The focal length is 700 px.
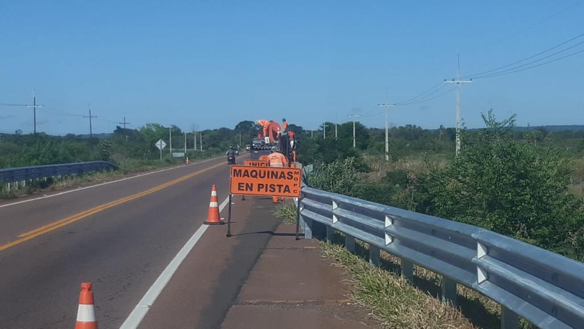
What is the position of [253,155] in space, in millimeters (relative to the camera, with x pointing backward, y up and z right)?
(-39000, 496, -2158)

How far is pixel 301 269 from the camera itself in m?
9.94

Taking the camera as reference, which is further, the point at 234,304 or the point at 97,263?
the point at 97,263

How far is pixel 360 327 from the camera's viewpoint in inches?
275

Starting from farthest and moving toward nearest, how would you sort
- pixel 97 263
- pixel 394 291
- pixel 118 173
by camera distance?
pixel 118 173, pixel 97 263, pixel 394 291

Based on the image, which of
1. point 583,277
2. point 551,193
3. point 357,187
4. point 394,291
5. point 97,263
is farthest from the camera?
point 357,187

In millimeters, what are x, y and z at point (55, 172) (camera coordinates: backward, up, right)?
(-29984, -356, -10189)

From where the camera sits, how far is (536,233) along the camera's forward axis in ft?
53.9

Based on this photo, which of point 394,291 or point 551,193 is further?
point 551,193

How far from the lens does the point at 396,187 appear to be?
26.9 meters

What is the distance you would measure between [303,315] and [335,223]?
12.2 feet

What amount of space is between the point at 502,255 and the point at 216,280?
14.7ft

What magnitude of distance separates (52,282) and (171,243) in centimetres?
348

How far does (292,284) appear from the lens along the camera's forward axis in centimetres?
901

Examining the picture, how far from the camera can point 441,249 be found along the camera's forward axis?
7121 millimetres

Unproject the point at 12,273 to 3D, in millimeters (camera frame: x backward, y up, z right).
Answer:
(-9867, -1541, -3968)

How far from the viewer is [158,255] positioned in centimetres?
1135

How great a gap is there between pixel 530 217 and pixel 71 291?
11676 mm

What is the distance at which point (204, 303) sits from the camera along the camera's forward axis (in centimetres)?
804

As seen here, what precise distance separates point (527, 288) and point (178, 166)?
5476 cm

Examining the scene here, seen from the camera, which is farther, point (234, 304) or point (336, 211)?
point (336, 211)

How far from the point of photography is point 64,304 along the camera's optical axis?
8031 millimetres

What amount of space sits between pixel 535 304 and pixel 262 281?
457 cm
